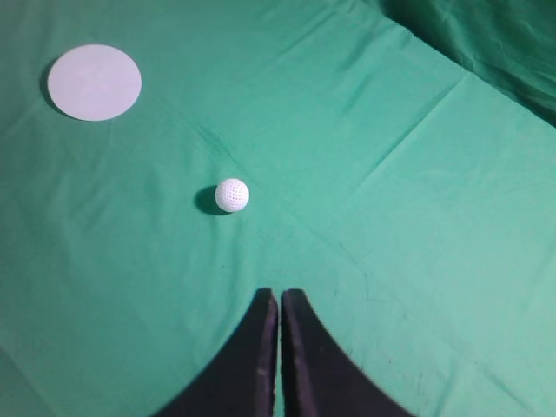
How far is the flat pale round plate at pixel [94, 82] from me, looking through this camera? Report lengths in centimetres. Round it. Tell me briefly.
From the lens, the flat pale round plate at pixel [94, 82] is about 61 centimetres away.
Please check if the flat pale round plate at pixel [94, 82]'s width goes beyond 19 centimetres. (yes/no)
no
